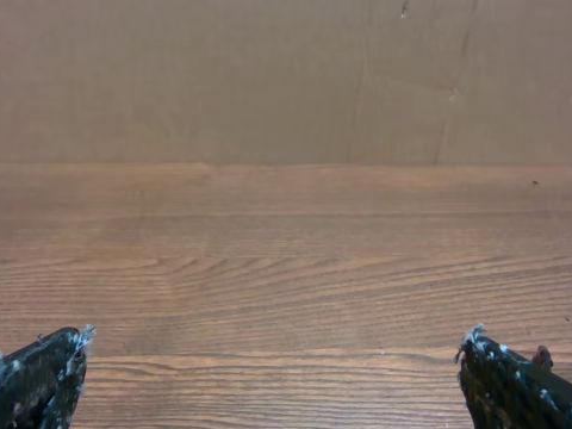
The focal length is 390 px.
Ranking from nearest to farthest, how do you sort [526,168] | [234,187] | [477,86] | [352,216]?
[352,216]
[234,187]
[477,86]
[526,168]

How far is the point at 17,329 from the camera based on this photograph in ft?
1.009

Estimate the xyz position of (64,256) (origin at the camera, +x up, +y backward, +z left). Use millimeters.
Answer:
(-44, -392, 227)

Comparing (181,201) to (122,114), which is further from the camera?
(122,114)

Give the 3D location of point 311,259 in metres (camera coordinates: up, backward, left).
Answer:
(-0.047, -0.406, -0.026)

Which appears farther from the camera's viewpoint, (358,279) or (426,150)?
(426,150)

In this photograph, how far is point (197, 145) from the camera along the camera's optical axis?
1.968 ft

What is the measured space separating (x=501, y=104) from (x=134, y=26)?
21.56 inches

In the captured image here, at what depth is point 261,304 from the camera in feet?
1.130

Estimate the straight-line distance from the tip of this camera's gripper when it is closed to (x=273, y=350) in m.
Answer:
0.218

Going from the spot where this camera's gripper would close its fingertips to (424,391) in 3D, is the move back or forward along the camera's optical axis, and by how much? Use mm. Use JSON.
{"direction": "forward", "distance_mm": 180}

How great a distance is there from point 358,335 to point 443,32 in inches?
17.64

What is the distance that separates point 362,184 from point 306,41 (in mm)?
214

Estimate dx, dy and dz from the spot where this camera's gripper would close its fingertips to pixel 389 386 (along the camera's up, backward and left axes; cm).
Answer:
(-9.0, -18.3, -7.7)

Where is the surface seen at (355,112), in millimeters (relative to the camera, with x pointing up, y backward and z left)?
(154, -589, -105)

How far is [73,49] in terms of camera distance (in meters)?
0.520

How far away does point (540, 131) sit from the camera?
2.055ft

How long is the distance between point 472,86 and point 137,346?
22.37 inches

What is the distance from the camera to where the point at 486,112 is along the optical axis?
0.604 m

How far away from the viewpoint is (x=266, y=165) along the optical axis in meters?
0.610

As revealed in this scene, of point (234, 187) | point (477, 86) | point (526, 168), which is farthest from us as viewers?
point (526, 168)

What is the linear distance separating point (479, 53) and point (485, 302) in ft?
1.258

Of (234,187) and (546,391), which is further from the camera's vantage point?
(234,187)

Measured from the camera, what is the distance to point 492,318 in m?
0.340

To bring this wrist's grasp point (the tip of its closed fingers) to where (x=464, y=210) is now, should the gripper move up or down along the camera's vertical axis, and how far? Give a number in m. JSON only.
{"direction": "up", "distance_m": 0.039}

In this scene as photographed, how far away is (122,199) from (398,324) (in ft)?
1.219

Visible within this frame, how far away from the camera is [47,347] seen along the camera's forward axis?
0.080m
